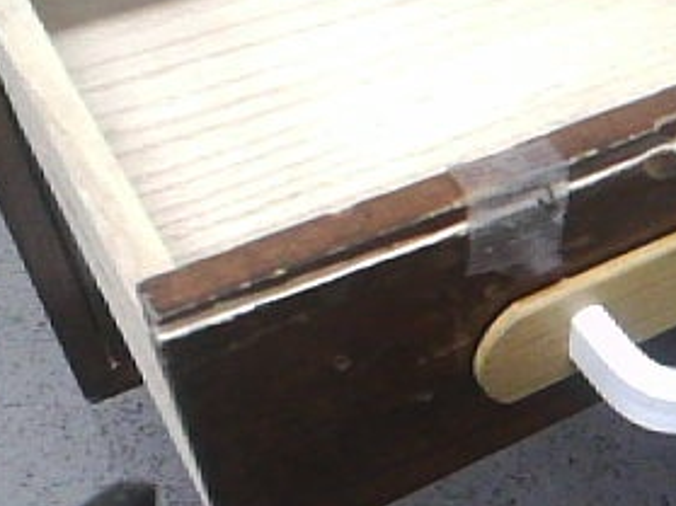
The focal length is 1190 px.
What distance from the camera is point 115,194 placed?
0.232 m

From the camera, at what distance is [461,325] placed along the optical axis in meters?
0.221

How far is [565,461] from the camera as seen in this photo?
1.239 ft

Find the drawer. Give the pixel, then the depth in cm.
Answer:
(340, 381), 21.8 cm

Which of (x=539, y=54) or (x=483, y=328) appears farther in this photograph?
(x=539, y=54)

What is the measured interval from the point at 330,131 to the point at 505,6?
7.3 cm

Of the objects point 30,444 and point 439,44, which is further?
point 30,444

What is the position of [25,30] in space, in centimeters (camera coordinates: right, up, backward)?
(-6.8, 4.9, -28.1)

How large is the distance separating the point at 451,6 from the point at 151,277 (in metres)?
0.183

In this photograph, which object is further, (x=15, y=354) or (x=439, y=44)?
(x=15, y=354)

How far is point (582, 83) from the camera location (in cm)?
32.8

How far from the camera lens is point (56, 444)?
0.415 m

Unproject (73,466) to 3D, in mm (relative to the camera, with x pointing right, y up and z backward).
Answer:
(-86, -70, -407)

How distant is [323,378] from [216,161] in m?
0.123

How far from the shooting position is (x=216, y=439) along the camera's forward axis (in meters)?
0.216

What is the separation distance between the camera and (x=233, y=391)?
0.210 meters

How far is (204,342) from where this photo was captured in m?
0.199

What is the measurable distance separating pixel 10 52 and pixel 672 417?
6.40 inches
